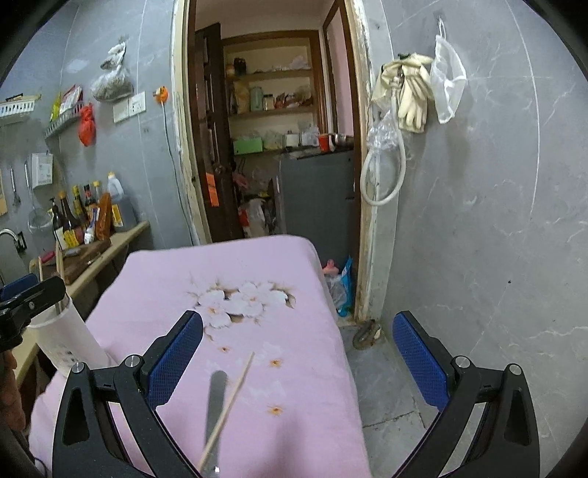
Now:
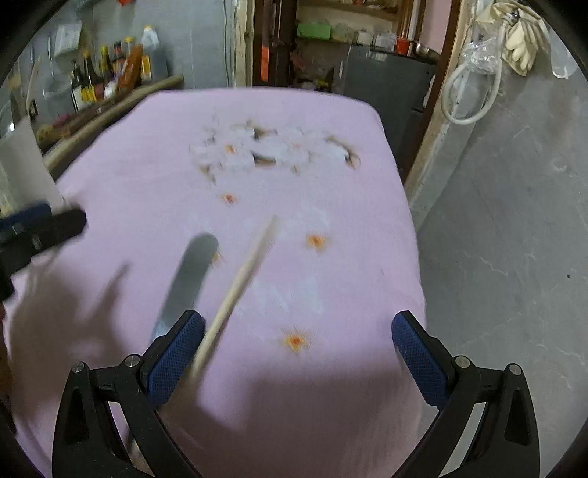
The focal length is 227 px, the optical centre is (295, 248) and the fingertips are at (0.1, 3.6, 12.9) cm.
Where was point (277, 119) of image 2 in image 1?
[236, 275]
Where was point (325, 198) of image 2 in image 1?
[276, 336]
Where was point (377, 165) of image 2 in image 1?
[308, 298]
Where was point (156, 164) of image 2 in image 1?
[167, 327]
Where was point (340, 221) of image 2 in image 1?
[286, 348]
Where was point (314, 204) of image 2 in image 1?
[271, 343]
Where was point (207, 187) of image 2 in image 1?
[209, 343]
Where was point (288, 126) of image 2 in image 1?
[245, 282]
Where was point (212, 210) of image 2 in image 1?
[217, 357]
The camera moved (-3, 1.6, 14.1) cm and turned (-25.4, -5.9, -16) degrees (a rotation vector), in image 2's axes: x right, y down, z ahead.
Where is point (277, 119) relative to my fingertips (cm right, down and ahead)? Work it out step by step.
Same point in image 1: (236, 275)
Lens distortion: too large to triangulate
Depth by eye ≈ 27.4 cm
Right of the camera ≈ -2.4 cm
Down from the camera ≈ -17.6 cm
Offset = (right, down, depth) - fingertips = (-2.4, -17.6, 27.4) - (0.1, 3.6, 12.9) = (-2.5, -21.2, 14.5) cm
Between the fingers? no
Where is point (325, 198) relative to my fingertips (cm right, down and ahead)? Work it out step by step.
Same point in image 1: (276, 336)
Lens distortion: too large to triangulate
Depth by eye ≈ 17.4 cm
Right of the camera = (x - centre x) * depth / focal length = (325 - 295) * 17.4 / 227 = 2.3 cm
Down from the camera = (y - centre y) * depth / focal length = (198 - 248) * 17.4 / 227 = -3.8 cm
Offset = (right, down, depth) - fingertips = (2.3, -3.8, 17.4) - (0.1, 3.6, 12.9) = (2.2, -7.4, 4.5) cm
Between the fingers? no
